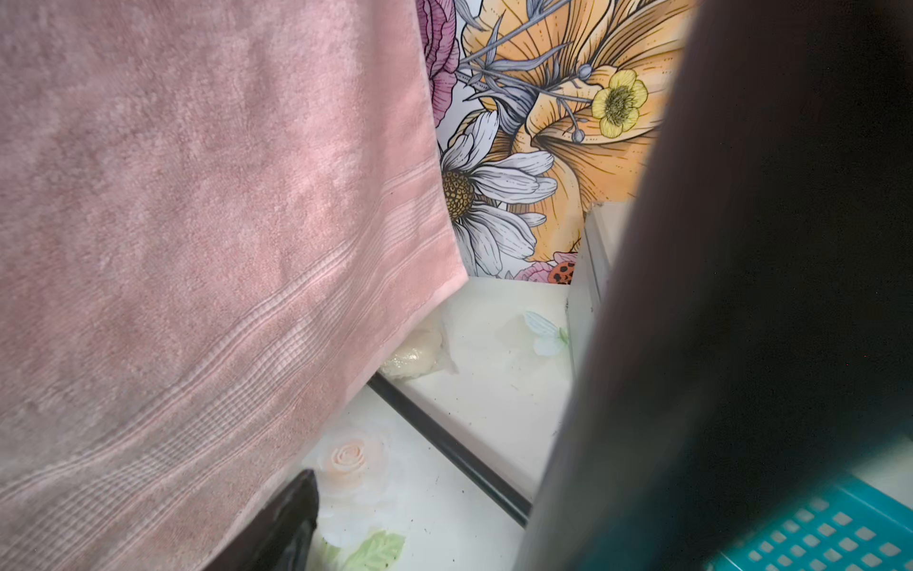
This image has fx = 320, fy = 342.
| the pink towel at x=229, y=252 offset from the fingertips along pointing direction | 9.8 cm |
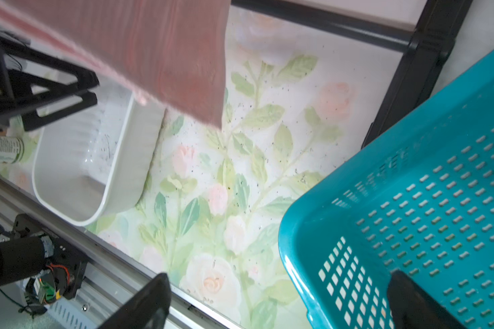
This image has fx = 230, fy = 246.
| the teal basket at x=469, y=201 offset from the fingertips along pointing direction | 11.6 cm |
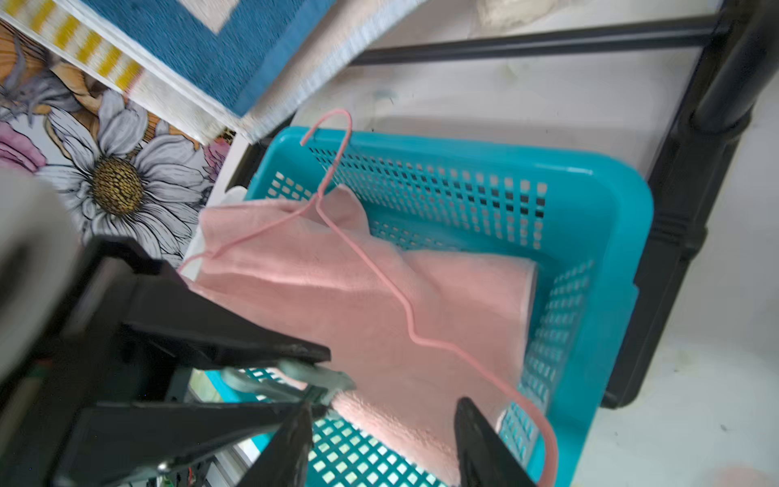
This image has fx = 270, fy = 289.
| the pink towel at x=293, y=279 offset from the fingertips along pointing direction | 17.5 cm |
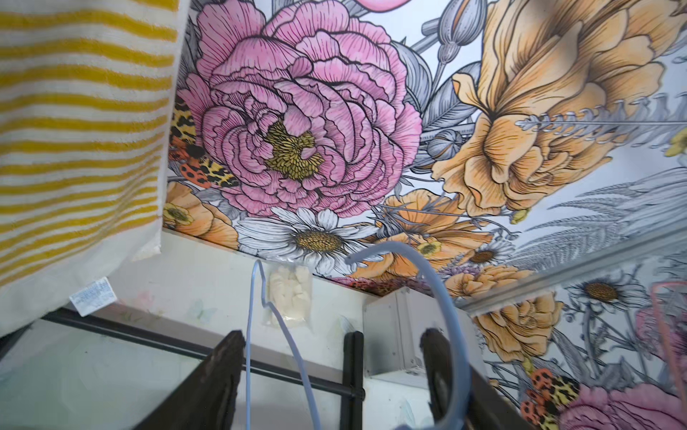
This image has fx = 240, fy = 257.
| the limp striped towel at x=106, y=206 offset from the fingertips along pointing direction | 11.8 cm |
